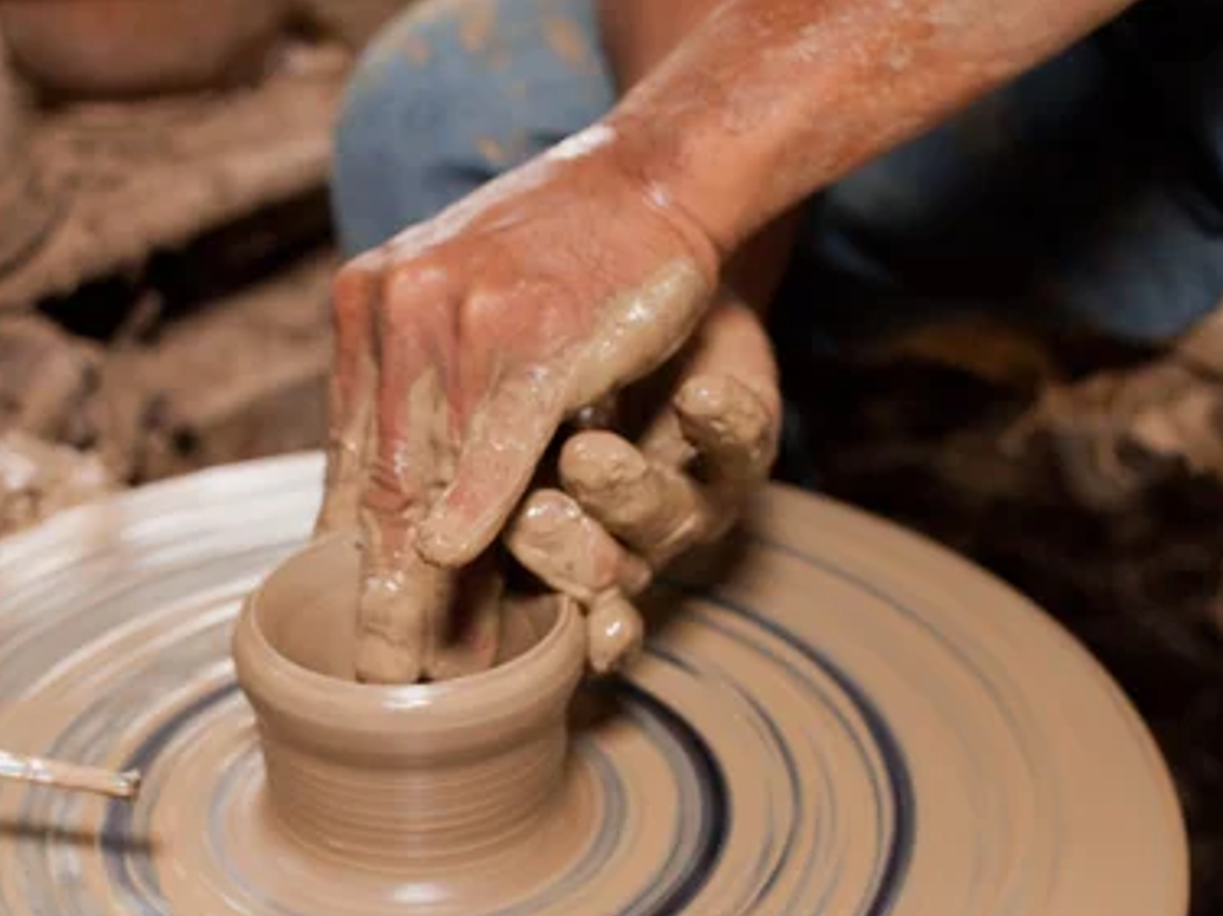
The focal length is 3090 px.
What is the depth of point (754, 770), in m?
0.939
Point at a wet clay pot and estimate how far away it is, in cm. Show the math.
Pixel: (402, 731)
Edge pixels: (236, 663), (562, 780)
Span in the image = √((562 - 236)² + (780 - 663)²) = 346 px
Real span ≈ 9.9 cm
Depth = focal length × real span / span in the image = 3090 × 9.9 / 346 = 88.4 cm
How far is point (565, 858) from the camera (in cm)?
90.7
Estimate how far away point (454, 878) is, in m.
0.894
